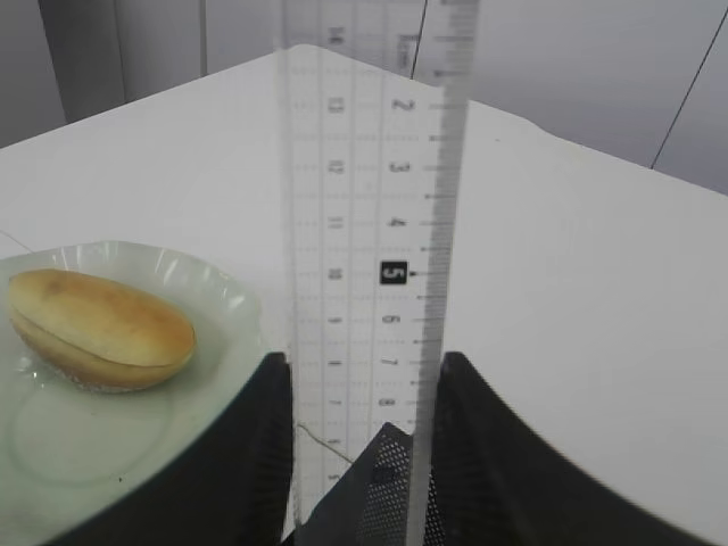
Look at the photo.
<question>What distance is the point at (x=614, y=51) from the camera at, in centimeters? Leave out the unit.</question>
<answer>79.2</answer>
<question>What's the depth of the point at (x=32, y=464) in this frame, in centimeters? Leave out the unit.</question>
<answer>32.4</answer>
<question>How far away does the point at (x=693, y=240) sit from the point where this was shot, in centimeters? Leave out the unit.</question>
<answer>60.2</answer>
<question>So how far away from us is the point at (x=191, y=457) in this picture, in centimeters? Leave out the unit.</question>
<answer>7.9</answer>
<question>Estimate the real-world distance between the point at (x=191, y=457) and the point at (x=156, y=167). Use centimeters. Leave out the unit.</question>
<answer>57.2</answer>
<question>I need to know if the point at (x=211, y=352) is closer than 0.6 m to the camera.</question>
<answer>yes</answer>
